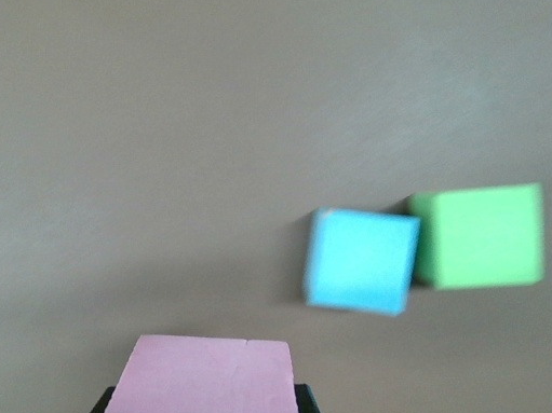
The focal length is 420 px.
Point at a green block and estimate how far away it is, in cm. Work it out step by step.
Pixel: (482, 235)
Edges: (474, 188), (482, 286)
Apparent size = √((482 − 474)² + (286 − 188)²) = 98 px
Physical size ≈ 6.1 cm
Depth = focal length × physical size ÷ apparent size = 420 × 6.1 ÷ 98 = 26.1 cm
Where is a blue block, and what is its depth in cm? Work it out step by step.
Pixel: (361, 252)
Edges: (308, 254), (412, 267)
Apparent size = √((412 − 308)² + (267 − 254)²) = 105 px
Physical size ≈ 6.5 cm
Depth = focal length × physical size ÷ apparent size = 420 × 6.5 ÷ 105 = 26.0 cm
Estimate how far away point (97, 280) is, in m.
0.346
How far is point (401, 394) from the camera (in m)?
0.331
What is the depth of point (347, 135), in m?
0.315
